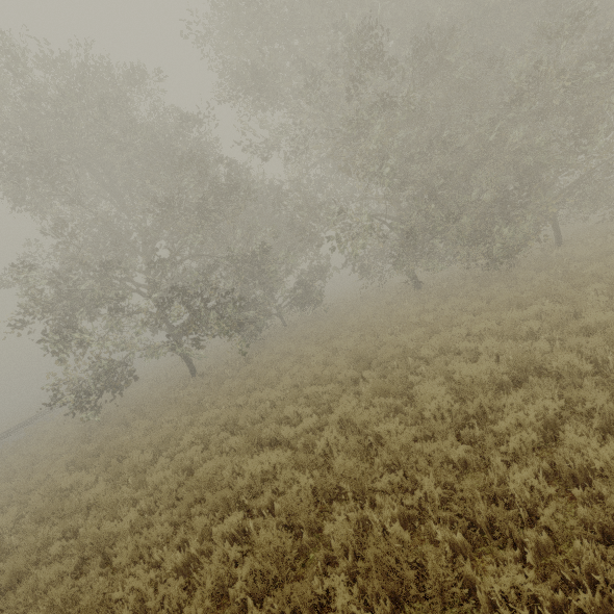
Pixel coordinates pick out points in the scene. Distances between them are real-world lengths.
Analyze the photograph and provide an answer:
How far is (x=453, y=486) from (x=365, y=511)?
1.29 m

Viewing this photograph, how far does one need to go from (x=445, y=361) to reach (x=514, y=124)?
11.2 metres

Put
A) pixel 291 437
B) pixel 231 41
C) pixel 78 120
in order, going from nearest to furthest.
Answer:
pixel 291 437 → pixel 78 120 → pixel 231 41

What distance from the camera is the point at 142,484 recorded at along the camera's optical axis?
8.20 metres

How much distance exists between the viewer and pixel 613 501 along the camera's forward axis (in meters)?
3.31

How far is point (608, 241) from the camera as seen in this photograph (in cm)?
1436

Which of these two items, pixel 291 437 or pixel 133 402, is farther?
pixel 133 402

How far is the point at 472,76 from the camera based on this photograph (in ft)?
41.4

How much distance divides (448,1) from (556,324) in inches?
611

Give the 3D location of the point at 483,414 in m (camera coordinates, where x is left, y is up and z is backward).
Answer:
(-3.32, -2.05, -6.28)

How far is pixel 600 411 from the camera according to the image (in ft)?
15.7

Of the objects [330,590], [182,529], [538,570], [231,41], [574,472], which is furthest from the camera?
[231,41]

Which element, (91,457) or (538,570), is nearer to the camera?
(538,570)

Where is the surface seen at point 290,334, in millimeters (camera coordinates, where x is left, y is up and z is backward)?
(1056, -1825, -21439)

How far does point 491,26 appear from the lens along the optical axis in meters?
13.4

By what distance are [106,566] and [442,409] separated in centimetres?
691

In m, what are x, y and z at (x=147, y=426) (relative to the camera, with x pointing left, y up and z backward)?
(6.12, -4.58, -12.57)

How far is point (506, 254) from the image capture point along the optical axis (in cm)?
1369

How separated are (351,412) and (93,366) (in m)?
15.4

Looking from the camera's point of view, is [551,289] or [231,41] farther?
[231,41]

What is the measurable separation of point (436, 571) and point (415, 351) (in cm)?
687

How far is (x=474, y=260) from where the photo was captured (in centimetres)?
1518

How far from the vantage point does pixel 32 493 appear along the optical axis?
34.4ft
